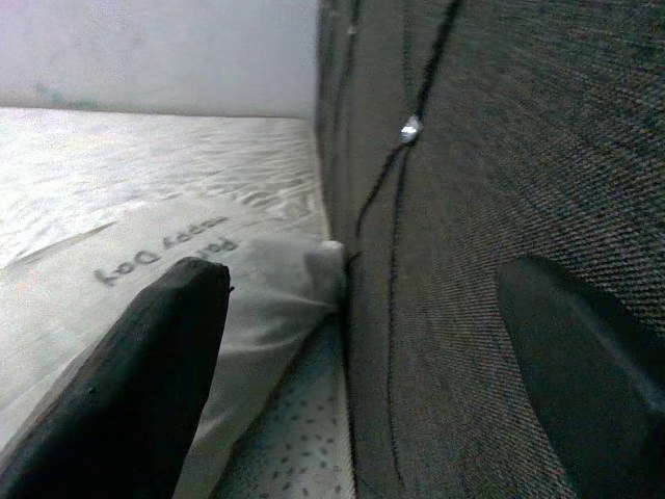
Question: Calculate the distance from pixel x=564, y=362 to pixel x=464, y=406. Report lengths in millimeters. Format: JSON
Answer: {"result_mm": 88}

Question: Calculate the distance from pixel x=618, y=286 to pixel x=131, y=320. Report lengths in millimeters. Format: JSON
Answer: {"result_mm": 94}

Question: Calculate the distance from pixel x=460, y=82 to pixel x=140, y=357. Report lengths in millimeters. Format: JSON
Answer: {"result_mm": 154}

